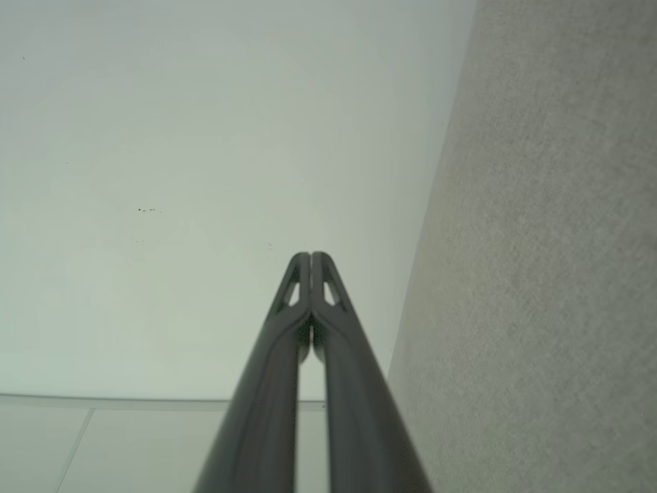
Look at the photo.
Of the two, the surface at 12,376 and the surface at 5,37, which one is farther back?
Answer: the surface at 12,376
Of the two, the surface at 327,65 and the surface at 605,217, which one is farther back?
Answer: the surface at 327,65
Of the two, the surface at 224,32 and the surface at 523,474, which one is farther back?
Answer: the surface at 224,32
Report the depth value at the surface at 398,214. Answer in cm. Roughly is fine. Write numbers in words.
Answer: sixty-seven centimetres
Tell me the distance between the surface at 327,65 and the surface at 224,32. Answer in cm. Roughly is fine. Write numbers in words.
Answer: sixteen centimetres
